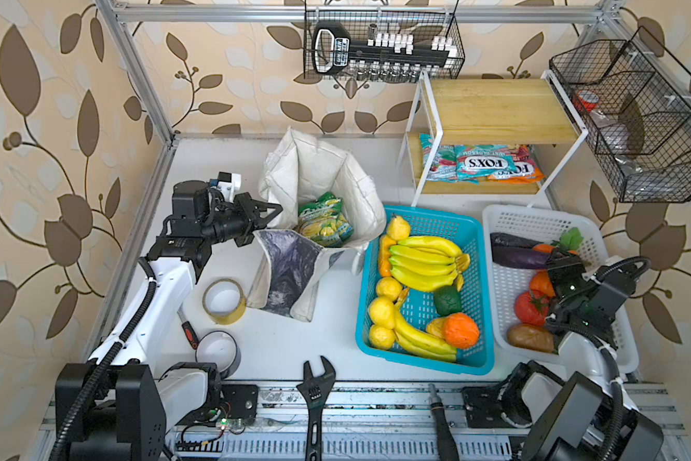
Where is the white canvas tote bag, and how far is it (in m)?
(333, 210), 0.911 m
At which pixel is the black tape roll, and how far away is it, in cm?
(225, 374), 79.6 cm
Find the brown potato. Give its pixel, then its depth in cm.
(534, 337), 78.0 cm
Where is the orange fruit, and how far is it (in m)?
(460, 330), 0.757 m
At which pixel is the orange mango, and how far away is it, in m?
(385, 241), 0.939 m
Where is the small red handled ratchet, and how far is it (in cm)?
(191, 335), 84.1 cm
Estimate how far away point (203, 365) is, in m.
0.682
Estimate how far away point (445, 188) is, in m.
0.894
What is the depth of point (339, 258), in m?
0.869
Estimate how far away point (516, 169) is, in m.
0.898
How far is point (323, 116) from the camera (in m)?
1.215
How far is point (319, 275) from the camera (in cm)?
82.2
